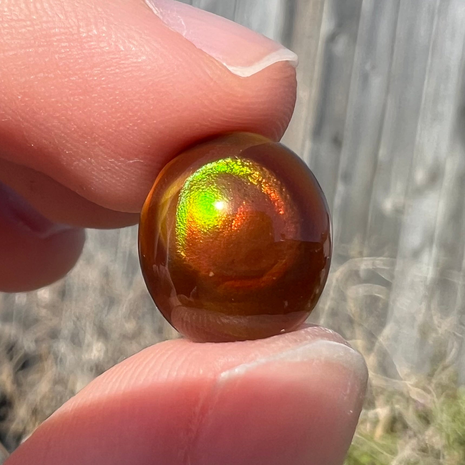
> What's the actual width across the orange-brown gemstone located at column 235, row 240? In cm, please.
1.5 centimetres
